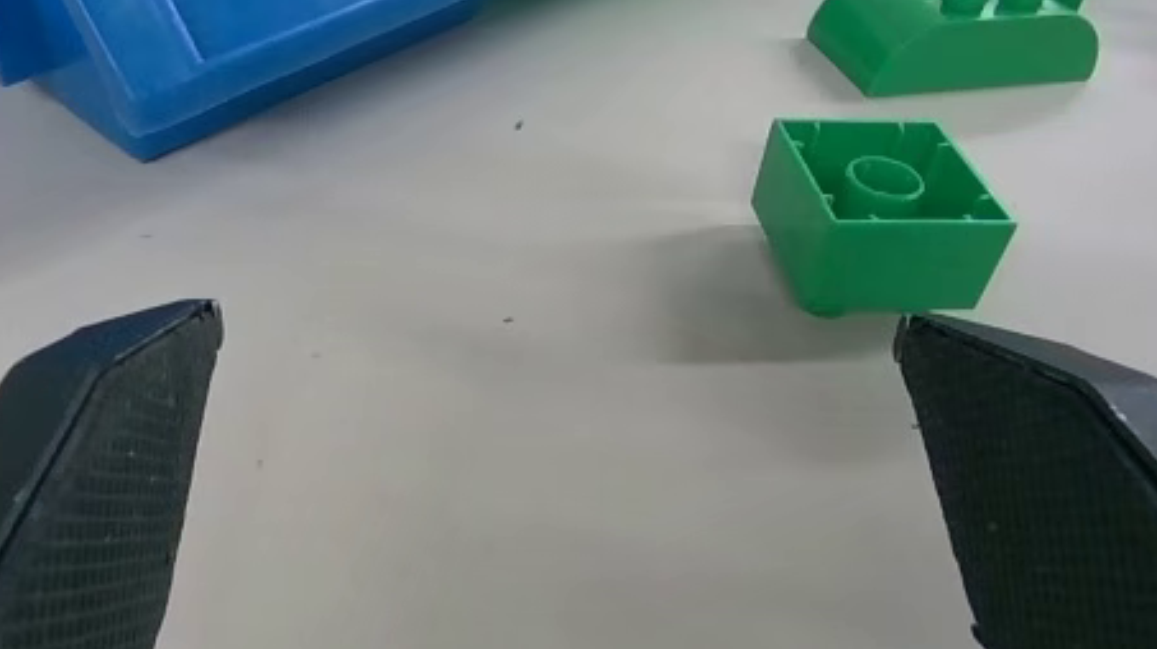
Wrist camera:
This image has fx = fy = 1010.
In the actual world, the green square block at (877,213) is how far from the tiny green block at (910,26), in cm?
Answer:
8.5 centimetres
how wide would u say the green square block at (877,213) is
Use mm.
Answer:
40 millimetres
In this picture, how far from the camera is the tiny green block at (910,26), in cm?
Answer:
22.5 centimetres
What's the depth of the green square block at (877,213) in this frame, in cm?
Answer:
16.2 centimetres
